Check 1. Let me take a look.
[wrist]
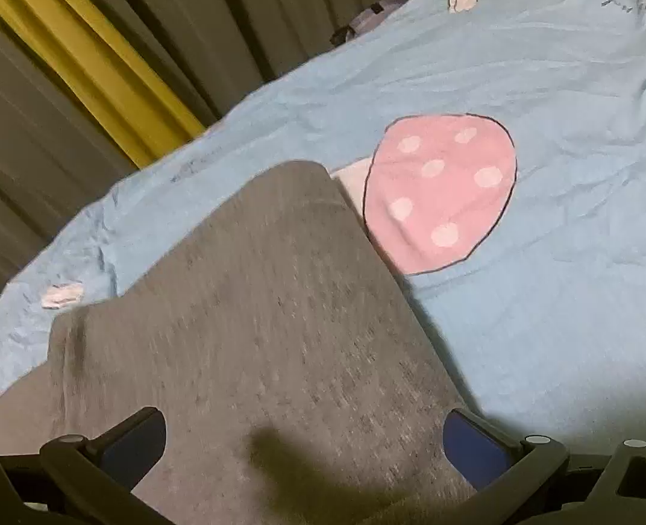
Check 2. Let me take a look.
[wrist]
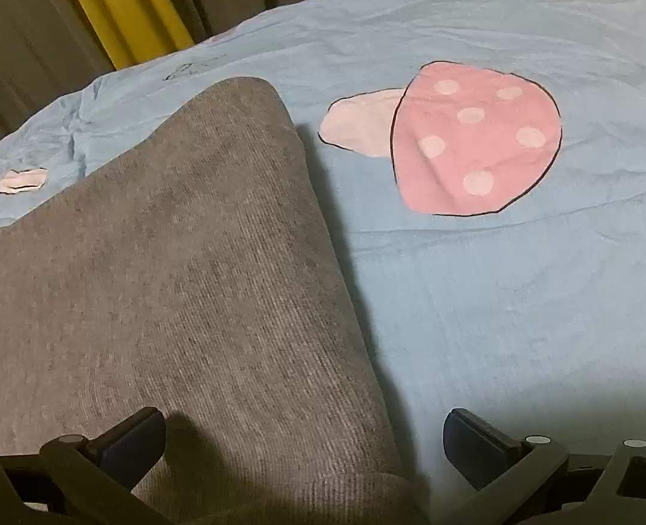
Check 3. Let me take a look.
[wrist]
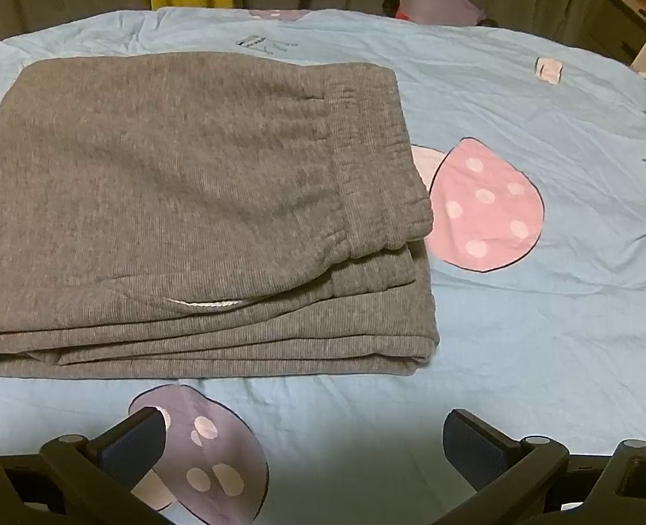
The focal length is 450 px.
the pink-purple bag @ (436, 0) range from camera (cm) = 102.1
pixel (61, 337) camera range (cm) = 22.2
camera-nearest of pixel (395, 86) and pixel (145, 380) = pixel (145, 380)
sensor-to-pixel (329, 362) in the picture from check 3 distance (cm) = 26.1
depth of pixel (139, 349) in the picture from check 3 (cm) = 23.7
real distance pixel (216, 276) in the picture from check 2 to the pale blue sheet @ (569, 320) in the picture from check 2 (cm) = 14.2
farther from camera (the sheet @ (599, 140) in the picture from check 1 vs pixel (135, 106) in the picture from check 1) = pixel (135, 106) in the picture from check 1
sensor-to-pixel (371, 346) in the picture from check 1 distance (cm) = 18.0
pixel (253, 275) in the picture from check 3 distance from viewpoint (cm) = 23.7
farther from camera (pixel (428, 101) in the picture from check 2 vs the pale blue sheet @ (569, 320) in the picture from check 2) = pixel (428, 101) in the picture from check 2
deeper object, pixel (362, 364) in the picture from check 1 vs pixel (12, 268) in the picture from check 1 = pixel (12, 268) in the picture from check 1
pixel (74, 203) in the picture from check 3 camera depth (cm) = 27.7
